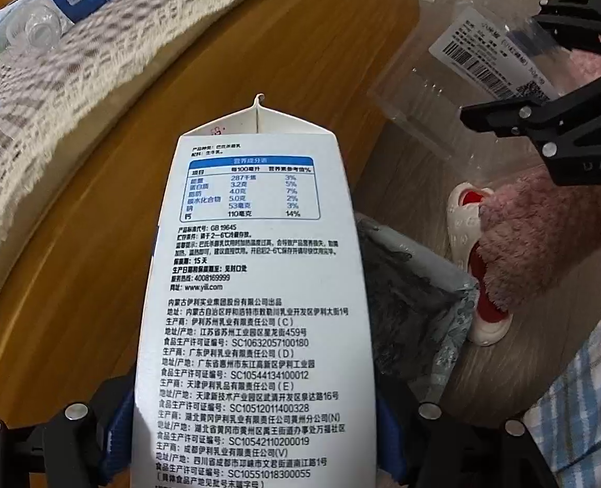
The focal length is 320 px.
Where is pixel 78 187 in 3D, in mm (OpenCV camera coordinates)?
(-98, -27, 118)

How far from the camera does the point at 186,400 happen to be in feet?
0.233

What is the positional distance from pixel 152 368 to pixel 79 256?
0.292 ft

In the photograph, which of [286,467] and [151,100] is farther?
[151,100]

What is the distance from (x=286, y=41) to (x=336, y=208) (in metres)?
0.172

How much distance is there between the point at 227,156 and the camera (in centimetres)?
11.7

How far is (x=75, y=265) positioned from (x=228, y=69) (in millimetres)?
140

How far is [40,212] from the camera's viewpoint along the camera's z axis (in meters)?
0.105

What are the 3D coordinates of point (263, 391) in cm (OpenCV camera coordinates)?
(-0.9, 3.7, 7.4)

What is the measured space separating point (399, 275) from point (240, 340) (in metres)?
0.314

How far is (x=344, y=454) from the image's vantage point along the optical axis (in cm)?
6.7

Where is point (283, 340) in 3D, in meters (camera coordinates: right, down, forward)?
(-0.004, 0.025, 0.082)

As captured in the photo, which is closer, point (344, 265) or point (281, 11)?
point (344, 265)

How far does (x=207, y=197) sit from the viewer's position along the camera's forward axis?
106 millimetres

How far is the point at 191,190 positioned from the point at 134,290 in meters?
0.096

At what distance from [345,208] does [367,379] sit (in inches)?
2.18

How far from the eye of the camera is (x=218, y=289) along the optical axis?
8.8 centimetres

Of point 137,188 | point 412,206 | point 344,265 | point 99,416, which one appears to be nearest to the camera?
point 99,416

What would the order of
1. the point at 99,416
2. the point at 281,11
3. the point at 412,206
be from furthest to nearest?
the point at 412,206 → the point at 281,11 → the point at 99,416

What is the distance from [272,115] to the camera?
0.440 feet

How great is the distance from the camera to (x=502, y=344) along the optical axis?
1.425ft

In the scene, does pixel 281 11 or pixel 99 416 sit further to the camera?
pixel 281 11

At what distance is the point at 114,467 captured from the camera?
53 millimetres
